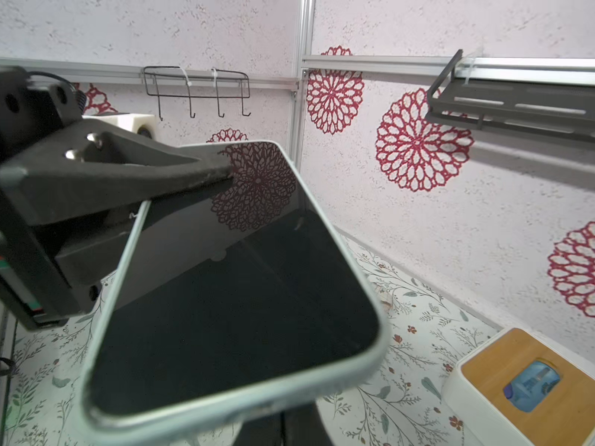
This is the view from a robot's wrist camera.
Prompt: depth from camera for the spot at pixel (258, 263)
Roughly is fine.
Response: Roughly 3 inches.

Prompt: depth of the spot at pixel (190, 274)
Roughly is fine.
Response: Close to 3 inches.

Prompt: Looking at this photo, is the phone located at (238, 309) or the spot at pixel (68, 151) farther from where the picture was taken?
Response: The spot at pixel (68, 151) lies farther out.

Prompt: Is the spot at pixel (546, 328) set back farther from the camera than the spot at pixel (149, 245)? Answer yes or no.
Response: yes

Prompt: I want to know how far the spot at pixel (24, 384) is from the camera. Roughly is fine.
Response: I'd estimate 13 inches.

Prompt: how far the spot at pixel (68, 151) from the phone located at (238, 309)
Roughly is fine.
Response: Around 4 inches.

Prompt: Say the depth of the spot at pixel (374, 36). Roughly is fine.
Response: The camera is 23 inches from the spot at pixel (374, 36).

